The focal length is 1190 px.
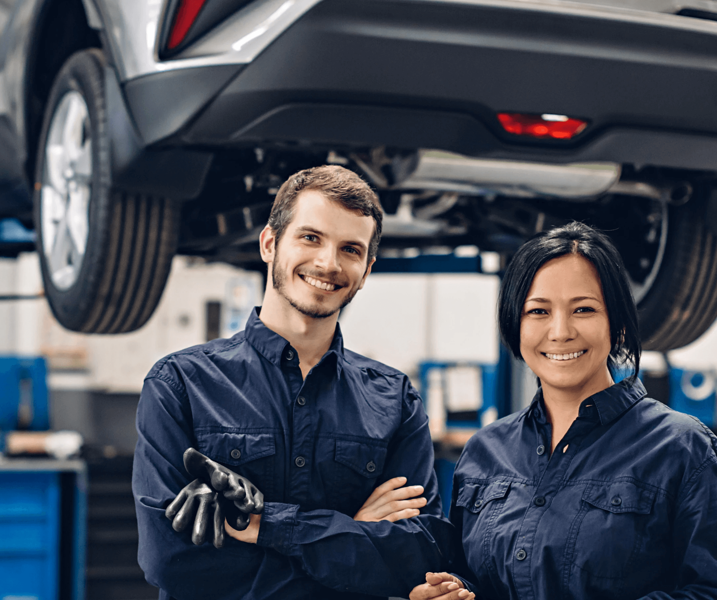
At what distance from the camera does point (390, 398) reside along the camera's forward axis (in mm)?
1657

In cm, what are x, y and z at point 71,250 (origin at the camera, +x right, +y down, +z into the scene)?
(-63, -11, 264)

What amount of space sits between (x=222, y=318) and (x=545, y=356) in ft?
18.2

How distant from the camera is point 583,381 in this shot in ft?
4.58

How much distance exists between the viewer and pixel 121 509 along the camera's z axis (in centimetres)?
598

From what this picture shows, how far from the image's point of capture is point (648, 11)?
2371 mm

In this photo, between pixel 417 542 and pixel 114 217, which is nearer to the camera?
pixel 417 542

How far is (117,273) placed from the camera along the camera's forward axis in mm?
2512

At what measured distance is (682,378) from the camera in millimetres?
7676

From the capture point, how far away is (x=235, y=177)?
2617 mm

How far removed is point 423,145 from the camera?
2206 millimetres

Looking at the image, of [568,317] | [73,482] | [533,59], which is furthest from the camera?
[73,482]

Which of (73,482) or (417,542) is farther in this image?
(73,482)

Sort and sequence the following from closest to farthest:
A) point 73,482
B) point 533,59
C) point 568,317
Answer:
point 568,317
point 533,59
point 73,482

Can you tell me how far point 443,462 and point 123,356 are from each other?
6.29 ft

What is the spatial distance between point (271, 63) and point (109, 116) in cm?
44

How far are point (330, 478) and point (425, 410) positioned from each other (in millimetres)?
208

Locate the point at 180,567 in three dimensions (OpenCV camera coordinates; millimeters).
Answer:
(-211, 317, 1415)

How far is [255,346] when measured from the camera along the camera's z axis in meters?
1.60

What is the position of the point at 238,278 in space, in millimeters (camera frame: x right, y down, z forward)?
(-690, -126, 6855)

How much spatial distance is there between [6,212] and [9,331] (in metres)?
3.57

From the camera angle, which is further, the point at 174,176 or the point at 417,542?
the point at 174,176

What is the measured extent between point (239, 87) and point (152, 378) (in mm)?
788
